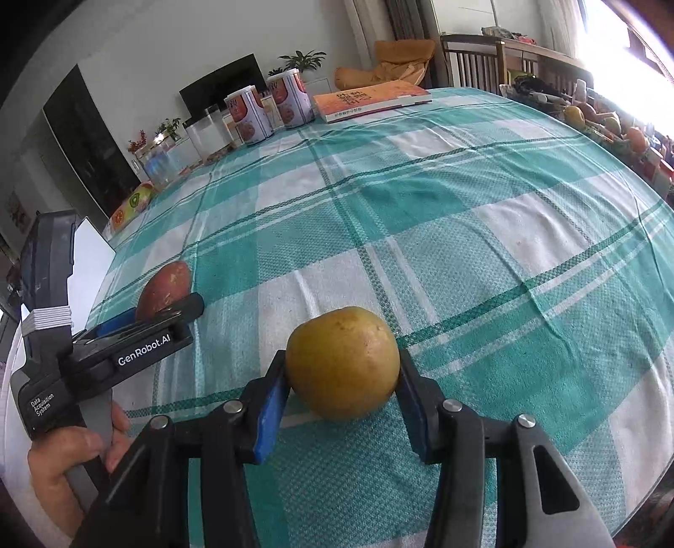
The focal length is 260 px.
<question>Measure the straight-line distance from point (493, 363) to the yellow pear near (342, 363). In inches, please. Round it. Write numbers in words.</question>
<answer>Three inches.</answer>
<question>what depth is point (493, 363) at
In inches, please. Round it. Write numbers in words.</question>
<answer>Four inches.</answer>
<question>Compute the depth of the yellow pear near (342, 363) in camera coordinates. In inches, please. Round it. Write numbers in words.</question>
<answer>Four inches.</answer>
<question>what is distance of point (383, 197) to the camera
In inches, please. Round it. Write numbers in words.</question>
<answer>Eight inches.</answer>
